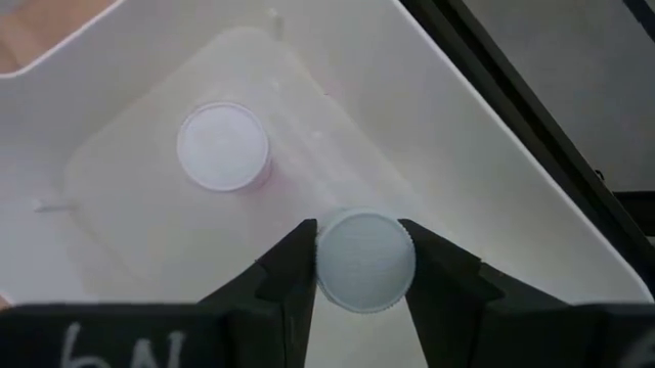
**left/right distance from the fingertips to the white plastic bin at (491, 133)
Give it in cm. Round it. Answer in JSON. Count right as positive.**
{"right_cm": 4}

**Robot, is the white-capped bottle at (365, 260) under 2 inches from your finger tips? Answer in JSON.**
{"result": true}

